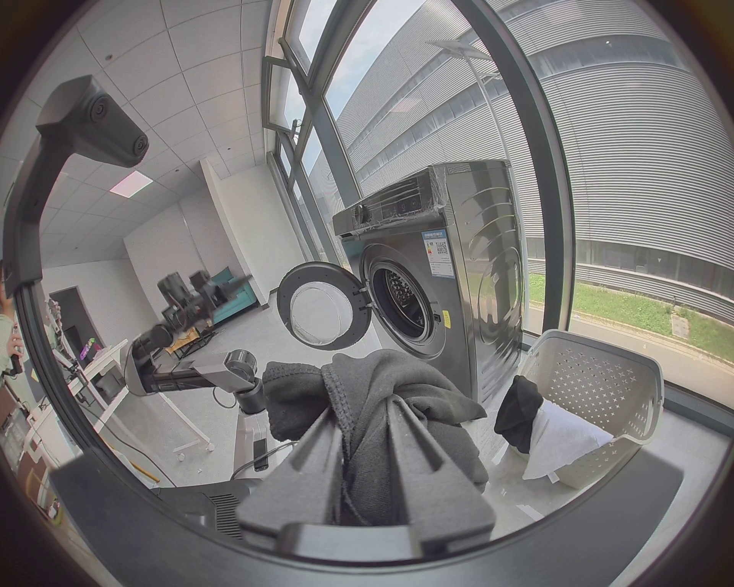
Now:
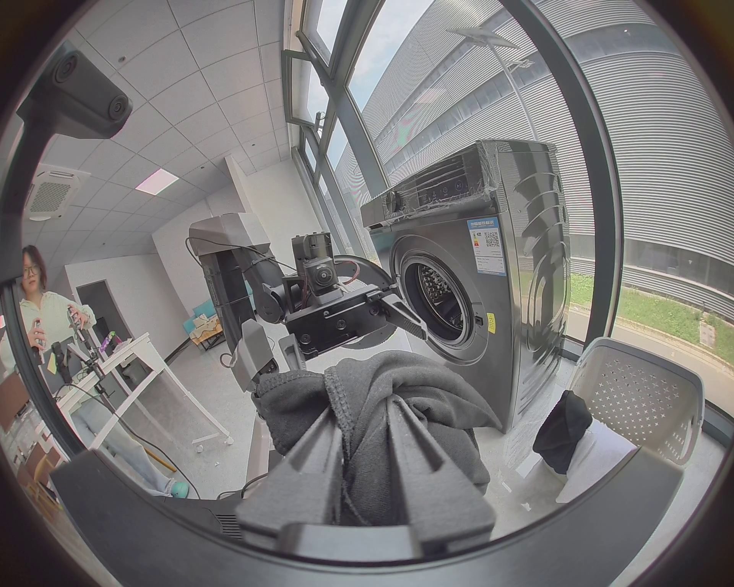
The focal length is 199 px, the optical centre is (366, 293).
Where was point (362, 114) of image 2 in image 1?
[337, 122]
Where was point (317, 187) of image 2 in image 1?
[291, 192]
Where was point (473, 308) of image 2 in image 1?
[432, 307]
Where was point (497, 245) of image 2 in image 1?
[446, 252]
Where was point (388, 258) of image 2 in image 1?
[358, 264]
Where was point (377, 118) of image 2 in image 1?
[352, 125]
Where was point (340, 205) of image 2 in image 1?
[313, 211]
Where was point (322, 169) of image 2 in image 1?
[296, 175]
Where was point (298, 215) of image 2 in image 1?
[272, 220]
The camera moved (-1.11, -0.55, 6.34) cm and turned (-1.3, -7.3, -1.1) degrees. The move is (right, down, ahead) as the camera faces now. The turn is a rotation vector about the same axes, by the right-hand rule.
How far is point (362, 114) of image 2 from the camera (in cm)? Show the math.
In image 1: (337, 122)
Lens distortion: too large to triangulate
Estimated depth: about 132.8 cm
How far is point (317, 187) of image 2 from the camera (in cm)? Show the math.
In image 1: (291, 192)
Lens distortion: too large to triangulate
Estimated depth: about 387.1 cm
